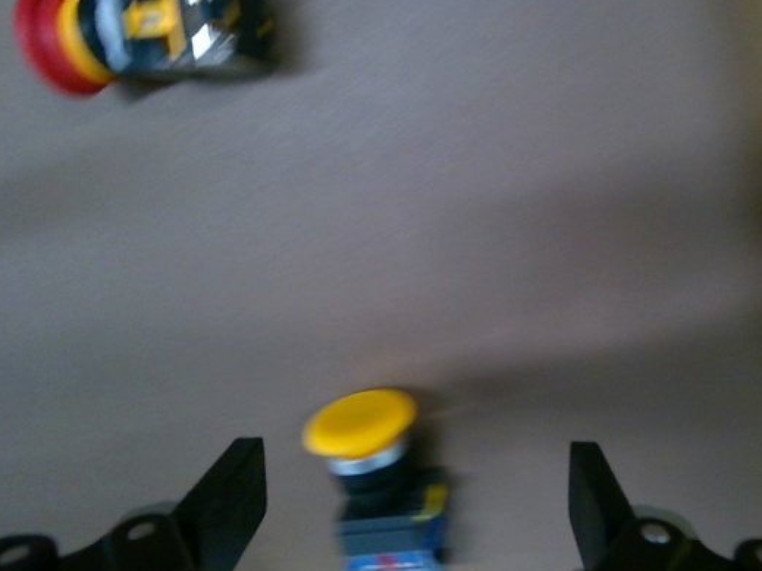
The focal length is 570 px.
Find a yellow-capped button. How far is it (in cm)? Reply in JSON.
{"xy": [363, 423], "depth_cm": 20.7}
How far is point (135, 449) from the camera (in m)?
0.255
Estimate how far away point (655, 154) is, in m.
0.195
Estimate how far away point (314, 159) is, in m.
0.213
